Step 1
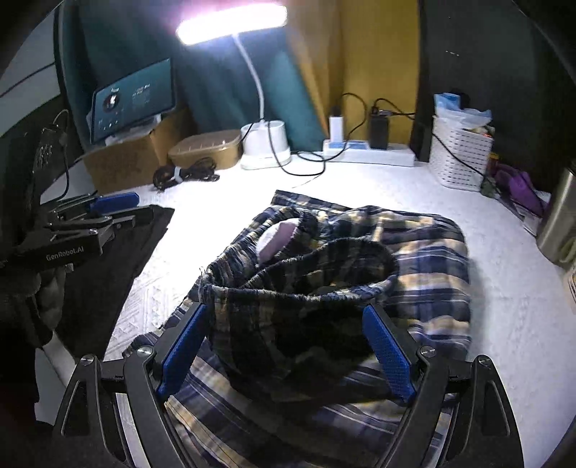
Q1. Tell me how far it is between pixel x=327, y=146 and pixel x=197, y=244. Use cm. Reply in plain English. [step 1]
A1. My estimate is 30.8 cm.

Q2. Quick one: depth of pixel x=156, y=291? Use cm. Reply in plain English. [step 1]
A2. Looks like 23.2 cm.

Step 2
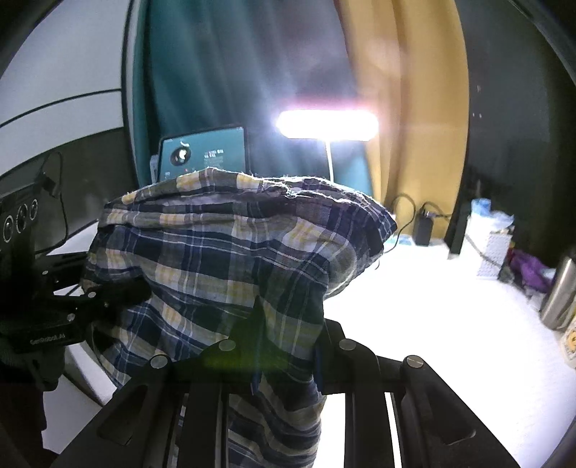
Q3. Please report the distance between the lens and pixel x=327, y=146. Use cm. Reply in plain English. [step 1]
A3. Around 40.7 cm.

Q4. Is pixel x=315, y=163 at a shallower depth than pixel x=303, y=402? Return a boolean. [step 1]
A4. false

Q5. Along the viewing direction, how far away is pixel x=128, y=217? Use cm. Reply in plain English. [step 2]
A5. Estimated at 13.1 cm.

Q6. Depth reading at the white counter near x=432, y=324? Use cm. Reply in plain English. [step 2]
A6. It's about 29.0 cm away.

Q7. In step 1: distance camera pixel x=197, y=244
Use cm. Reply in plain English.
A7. The depth is 28.3 cm.

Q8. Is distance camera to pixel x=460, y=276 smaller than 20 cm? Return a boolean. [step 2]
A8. false

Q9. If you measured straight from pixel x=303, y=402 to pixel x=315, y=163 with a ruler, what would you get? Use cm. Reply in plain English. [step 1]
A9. roughly 39.7 cm

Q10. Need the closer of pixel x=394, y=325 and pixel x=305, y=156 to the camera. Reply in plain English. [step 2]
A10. It looks like pixel x=394, y=325 is nearer.

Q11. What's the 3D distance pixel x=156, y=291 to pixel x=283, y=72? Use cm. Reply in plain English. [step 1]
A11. roughly 39.1 cm

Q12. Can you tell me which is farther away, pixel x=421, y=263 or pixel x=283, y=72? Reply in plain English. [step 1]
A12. That would be pixel x=283, y=72.

